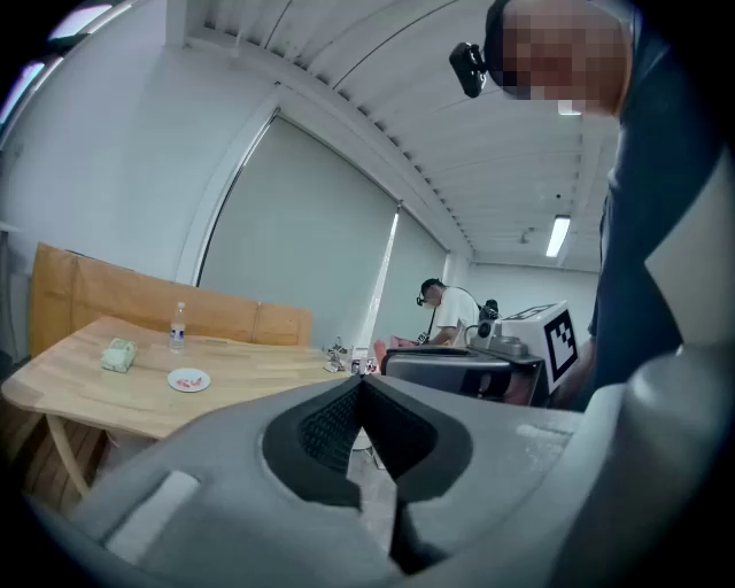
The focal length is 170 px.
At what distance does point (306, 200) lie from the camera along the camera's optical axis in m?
1.370

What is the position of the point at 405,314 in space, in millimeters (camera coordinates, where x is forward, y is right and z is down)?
(2593, 608, 337)

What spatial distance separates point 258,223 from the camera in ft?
3.771

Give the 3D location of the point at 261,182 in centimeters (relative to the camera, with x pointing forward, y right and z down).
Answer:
(109.5, -81.8, -86.2)

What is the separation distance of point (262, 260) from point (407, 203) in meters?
1.953

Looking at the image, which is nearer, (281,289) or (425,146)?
(281,289)

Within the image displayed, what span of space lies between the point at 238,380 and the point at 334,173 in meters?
1.812

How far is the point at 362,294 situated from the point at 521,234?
2.582 m

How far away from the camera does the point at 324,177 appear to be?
144.3 centimetres

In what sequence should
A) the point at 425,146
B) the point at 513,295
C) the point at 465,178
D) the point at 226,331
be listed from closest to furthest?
the point at 226,331 → the point at 425,146 → the point at 465,178 → the point at 513,295

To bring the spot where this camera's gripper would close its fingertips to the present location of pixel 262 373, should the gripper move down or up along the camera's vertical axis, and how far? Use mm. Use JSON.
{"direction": "down", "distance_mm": 327}

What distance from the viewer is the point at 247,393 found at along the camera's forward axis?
0.512 metres

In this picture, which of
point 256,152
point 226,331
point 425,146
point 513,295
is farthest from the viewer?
point 513,295

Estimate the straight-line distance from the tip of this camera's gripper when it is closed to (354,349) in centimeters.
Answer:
197.3

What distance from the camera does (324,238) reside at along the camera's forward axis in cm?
154.8

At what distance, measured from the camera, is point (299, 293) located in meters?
1.462

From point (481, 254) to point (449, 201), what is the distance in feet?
6.380

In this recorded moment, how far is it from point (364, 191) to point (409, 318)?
1.931 meters

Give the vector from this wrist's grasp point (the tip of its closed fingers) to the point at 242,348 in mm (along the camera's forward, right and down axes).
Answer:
(745, -723, 275)

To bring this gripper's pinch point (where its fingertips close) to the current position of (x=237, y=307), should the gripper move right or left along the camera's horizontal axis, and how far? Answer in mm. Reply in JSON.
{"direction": "left", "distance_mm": 808}

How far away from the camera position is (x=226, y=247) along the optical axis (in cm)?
102.2

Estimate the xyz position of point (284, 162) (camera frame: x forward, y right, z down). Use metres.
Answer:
(1.177, -0.690, -1.095)

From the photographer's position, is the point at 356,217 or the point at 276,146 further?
the point at 356,217

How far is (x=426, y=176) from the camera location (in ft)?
6.564

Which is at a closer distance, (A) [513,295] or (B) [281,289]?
(B) [281,289]

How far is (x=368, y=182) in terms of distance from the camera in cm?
178.9

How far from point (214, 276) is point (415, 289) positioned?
98.37 inches
